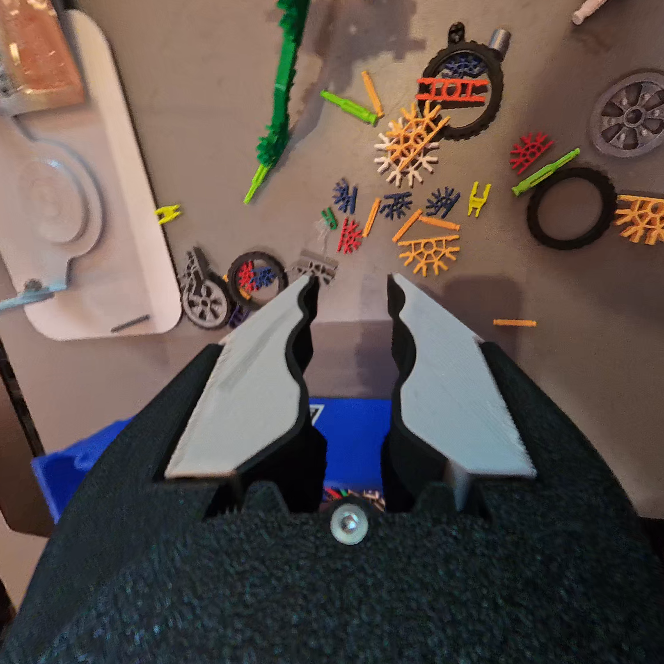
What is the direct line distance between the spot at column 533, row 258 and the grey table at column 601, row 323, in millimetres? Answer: About 59 mm apart.
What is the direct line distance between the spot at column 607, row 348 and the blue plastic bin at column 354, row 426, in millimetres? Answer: About 167 mm apart.
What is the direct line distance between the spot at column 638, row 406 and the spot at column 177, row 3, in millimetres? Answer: About 388 mm apart.
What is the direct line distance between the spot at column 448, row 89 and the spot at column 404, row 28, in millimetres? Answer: About 41 mm apart.
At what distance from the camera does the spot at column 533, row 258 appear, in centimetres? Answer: It's roughly 19.2 cm from the lens.
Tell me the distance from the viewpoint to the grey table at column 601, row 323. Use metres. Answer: 0.193 m from the camera.
